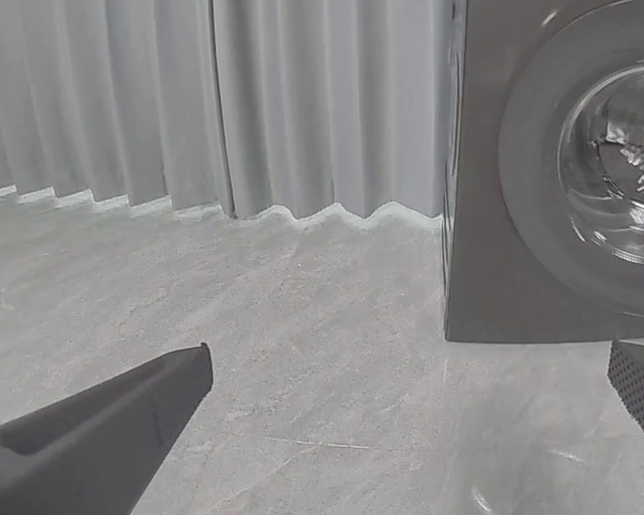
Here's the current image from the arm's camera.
Input: depth of pixel <365, 277>
Output: 111.2 centimetres
Input: Calculate the distance from pixel <194, 140> to pixel <103, 241>.
Output: 43.4 centimetres
Input: Checking: how far is pixel <194, 140> from my camera right now?
Output: 129.8 centimetres
Input: What's the camera depth reading for pixel <517, 80>?
Output: 54.7 centimetres
Input: I need to know: is pixel <103, 241> over 200 centimetres from the camera? (yes/no)
Output: No
Input: Compute the norm of the vector from pixel <135, 67> to pixel <41, 80>.
Output: 40.3 centimetres
Input: How far away does pixel <374, 135> sit from the point where this was shot?
Output: 119.1 centimetres
